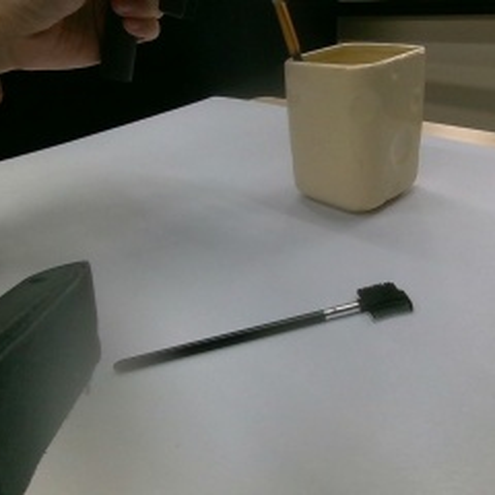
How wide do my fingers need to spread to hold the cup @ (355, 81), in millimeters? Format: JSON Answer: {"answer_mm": 97}
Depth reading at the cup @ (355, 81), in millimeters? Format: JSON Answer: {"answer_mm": 289}
